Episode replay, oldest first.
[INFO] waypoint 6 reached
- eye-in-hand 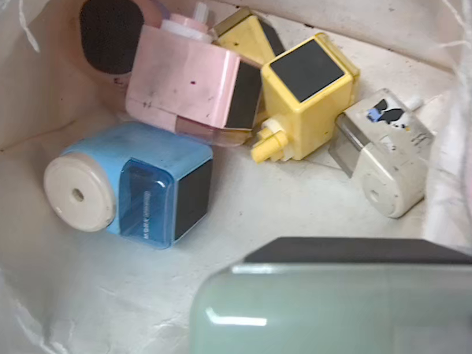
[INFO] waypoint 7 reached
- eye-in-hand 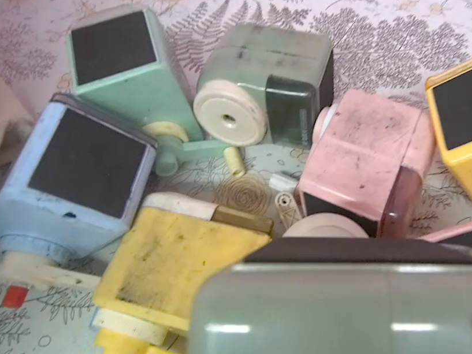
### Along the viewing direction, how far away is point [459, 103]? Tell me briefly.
The depth is 19 cm.

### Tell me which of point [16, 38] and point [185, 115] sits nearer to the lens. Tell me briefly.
The nearer one is point [185, 115].

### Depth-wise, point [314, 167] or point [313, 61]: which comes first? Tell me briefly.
Point [314, 167] is closer to the camera.

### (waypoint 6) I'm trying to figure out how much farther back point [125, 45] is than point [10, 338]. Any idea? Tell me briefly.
About 6 cm.

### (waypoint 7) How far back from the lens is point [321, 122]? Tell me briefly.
25 cm or so.

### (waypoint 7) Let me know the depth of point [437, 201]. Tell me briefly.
24 cm.

